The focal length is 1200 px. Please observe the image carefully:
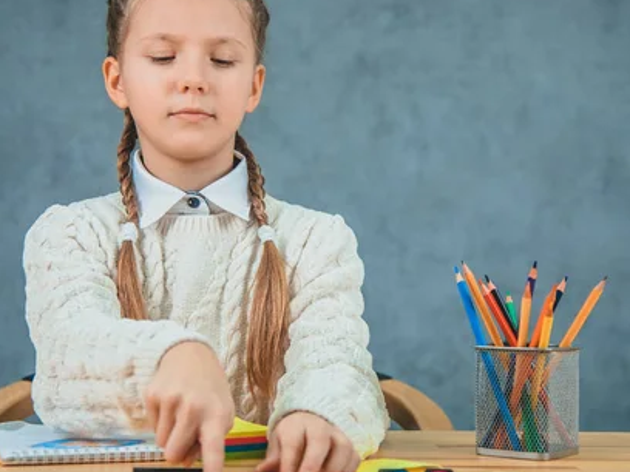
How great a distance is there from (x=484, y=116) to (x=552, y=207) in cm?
24

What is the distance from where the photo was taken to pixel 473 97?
253 centimetres

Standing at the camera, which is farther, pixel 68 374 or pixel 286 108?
pixel 286 108

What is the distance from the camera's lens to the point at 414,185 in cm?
251

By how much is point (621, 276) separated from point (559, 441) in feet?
5.07

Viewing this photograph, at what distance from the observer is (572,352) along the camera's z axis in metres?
1.09

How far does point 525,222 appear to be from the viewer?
2510mm

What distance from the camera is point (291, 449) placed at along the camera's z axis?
86 centimetres

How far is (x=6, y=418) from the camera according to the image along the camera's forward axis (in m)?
1.48

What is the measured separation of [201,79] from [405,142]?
4.51 ft

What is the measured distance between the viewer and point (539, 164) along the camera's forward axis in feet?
8.26

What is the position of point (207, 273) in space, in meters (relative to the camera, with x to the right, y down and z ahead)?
(-0.11, 0.04, 1.23)

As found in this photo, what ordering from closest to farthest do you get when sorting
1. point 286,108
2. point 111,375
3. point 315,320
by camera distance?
point 111,375
point 315,320
point 286,108

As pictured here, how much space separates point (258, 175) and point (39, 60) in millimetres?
1257

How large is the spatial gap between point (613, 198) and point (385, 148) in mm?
489

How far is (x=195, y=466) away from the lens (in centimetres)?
95

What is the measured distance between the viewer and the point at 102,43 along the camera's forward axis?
8.00 feet

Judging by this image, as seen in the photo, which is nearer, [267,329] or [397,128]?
[267,329]

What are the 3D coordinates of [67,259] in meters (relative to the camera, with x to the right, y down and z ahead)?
(-0.24, 0.02, 1.16)

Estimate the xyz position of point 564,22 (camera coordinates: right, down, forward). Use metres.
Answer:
(0.52, -0.45, 2.54)

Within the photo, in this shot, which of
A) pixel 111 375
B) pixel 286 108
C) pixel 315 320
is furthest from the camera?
pixel 286 108

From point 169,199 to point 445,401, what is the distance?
1402mm
